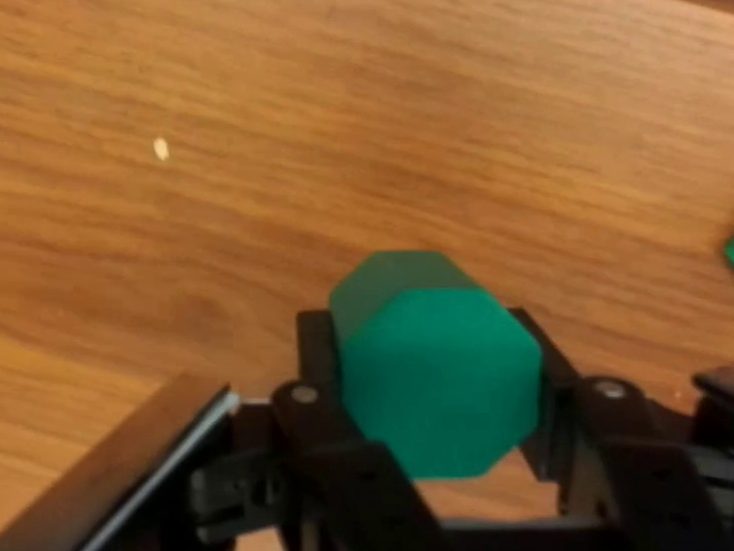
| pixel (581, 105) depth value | 8.4 inches |
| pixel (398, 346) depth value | 5.9 inches |
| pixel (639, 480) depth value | 4.0 inches |
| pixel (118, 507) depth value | 3.7 inches |
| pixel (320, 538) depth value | 3.9 inches |
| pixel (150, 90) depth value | 8.3 inches |
